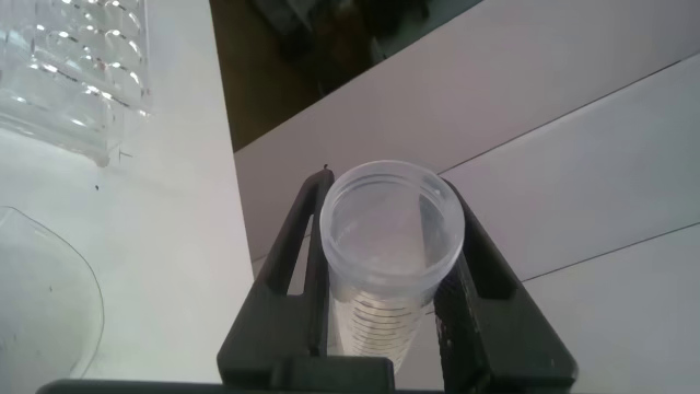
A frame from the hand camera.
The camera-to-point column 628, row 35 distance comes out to 959 mm.
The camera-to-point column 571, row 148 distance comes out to 1009 mm.
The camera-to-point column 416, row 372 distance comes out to 906 mm.
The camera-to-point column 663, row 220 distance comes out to 864 mm.
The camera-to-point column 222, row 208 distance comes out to 404 mm.
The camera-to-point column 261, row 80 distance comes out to 2593 mm.
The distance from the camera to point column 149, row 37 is 427 mm.
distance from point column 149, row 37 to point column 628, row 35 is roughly 1167 mm
